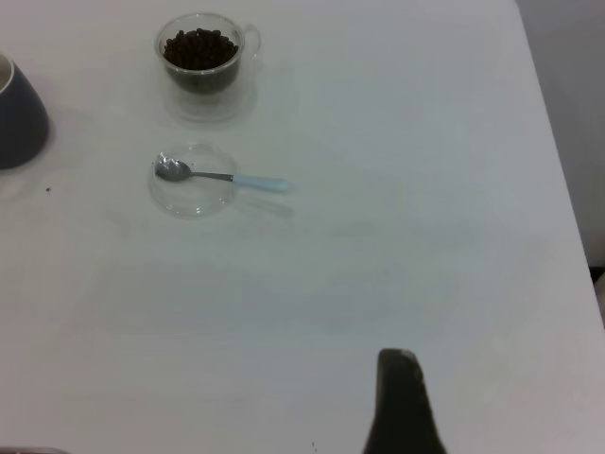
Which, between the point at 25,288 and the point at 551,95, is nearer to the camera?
the point at 25,288

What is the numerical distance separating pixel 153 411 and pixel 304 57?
41.7cm

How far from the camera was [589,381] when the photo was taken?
0.470m

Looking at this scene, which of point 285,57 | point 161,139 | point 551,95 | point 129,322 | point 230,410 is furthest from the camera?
point 551,95

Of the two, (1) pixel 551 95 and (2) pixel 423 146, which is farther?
(1) pixel 551 95

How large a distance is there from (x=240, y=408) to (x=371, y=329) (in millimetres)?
126

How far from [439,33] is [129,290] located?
46.2 cm

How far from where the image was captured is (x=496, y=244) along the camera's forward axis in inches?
21.05

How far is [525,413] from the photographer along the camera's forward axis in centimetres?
45.5

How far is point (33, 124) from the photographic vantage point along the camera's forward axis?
1.817 ft

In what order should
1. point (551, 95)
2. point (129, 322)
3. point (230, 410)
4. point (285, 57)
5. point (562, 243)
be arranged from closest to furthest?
1. point (230, 410)
2. point (129, 322)
3. point (562, 243)
4. point (285, 57)
5. point (551, 95)

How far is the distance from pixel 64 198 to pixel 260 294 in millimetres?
213

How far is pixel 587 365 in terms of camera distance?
0.477 m

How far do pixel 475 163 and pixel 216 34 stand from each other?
0.960 ft

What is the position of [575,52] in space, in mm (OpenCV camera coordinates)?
(394, -255, 823)

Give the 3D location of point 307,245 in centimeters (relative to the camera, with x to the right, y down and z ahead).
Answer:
(1.0, 1.2, 52.9)

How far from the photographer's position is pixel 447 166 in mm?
581

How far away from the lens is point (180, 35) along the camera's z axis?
583mm

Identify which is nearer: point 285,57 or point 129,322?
point 129,322

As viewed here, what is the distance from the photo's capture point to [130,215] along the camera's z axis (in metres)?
0.542

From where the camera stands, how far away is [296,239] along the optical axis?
20.95 inches

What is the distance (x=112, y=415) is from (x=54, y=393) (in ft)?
0.165

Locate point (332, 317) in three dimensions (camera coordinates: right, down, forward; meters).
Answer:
(0.030, 0.073, 0.493)
